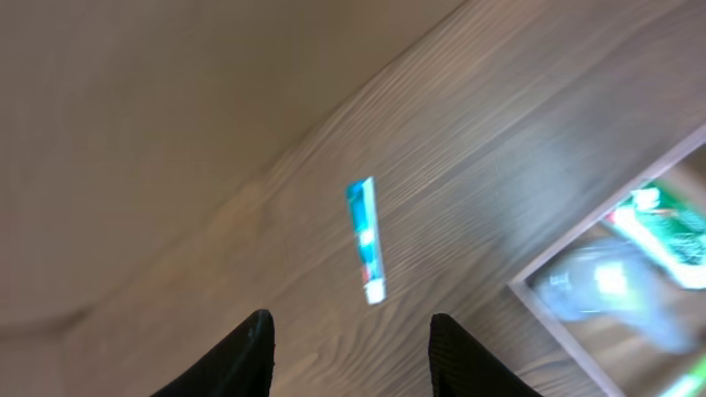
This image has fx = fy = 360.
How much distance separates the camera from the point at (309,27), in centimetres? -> 33.6cm.
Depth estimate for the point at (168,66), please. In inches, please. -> 11.7in.
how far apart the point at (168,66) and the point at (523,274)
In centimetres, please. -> 39.1cm.
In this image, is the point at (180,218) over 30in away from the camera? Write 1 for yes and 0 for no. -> 0
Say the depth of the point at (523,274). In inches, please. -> 14.8in.
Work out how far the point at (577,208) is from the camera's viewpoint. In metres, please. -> 0.365m.
